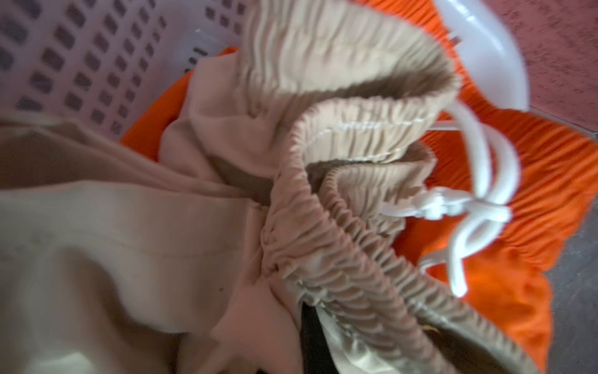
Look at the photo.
Camera distance of point (282, 310)? Give it in millimeters. Number only.
76
Using depth, how far is point (175, 42) from point (539, 35)? Give it in millimeters. Number only.
370
Not the pixel distance, the real one: how far is point (110, 71) from point (295, 344)? Give it in millimeters. Number only.
186
Along the viewing direction, how far away is point (334, 111)? Give it in millimeters. Number only.
67
